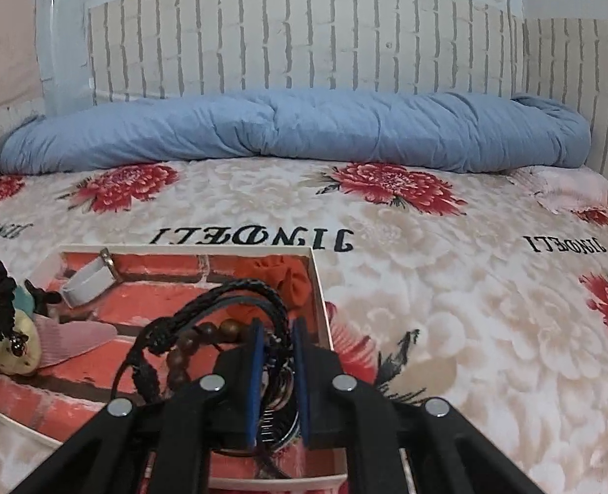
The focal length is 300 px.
farther from camera (the surface at <363, 273> vs the surface at <456, 173>): The surface at <456, 173>
farther from camera (the surface at <455, 430> vs the surface at <304, 154>): The surface at <304, 154>
farther from camera (the surface at <505, 288> vs the surface at <194, 213>): The surface at <194, 213>
the surface at <363, 273> → the surface at <455, 430> length: 29 centimeters
sensor-to-surface at <284, 133> distance: 66 centimeters
